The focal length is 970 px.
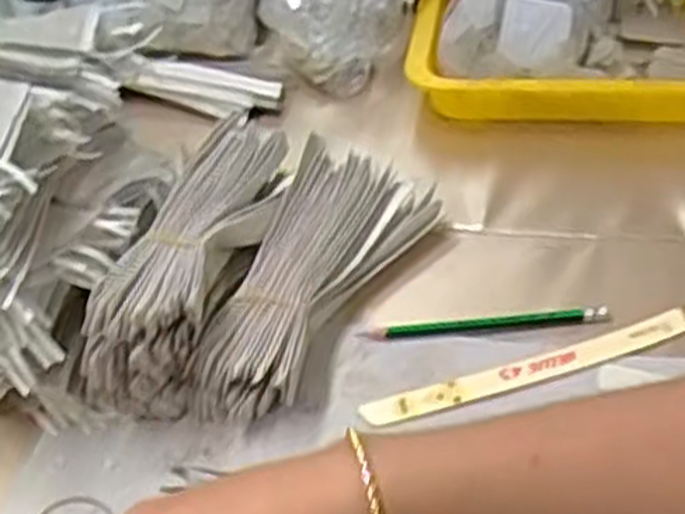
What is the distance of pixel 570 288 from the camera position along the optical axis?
61.8cm

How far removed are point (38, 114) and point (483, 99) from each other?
13.33 inches

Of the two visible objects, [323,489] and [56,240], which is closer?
[323,489]

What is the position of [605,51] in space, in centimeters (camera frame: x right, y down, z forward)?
(19.9, -15.6, 74.4)

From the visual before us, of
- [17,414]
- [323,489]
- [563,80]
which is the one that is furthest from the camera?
[563,80]

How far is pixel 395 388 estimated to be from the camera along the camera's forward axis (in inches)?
21.87

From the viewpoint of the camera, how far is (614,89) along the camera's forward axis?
2.311 ft

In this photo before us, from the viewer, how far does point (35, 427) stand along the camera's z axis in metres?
0.556

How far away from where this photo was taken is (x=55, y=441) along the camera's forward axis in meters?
0.547

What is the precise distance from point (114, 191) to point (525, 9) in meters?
0.345

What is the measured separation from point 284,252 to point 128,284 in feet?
0.335

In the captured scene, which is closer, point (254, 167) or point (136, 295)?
point (136, 295)

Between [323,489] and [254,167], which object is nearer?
[323,489]

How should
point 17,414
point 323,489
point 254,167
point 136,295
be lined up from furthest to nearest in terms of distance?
point 254,167 > point 17,414 > point 136,295 > point 323,489

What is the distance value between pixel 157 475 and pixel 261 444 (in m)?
0.058

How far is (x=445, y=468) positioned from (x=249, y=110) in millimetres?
473

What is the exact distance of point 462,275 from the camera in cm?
61.9

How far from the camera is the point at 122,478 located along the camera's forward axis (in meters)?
0.522

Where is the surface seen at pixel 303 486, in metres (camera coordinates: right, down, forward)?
(-0.014, 0.085, 0.360)

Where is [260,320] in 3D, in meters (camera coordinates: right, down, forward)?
(-0.046, 0.036, 0.540)

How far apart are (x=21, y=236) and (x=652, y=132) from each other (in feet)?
1.539

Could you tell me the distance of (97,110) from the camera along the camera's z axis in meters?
0.533

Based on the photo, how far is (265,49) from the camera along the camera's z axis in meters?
0.841
